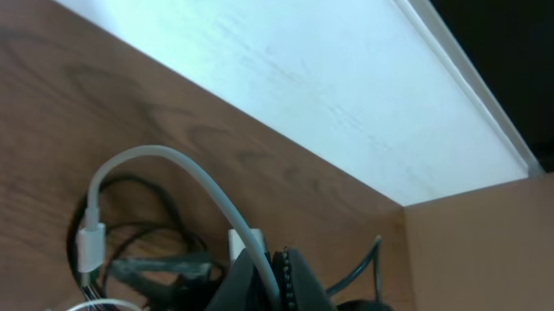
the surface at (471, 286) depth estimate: 85 cm
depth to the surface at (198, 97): 60 cm
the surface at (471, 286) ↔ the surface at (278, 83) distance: 75 cm
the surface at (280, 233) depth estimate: 64 cm
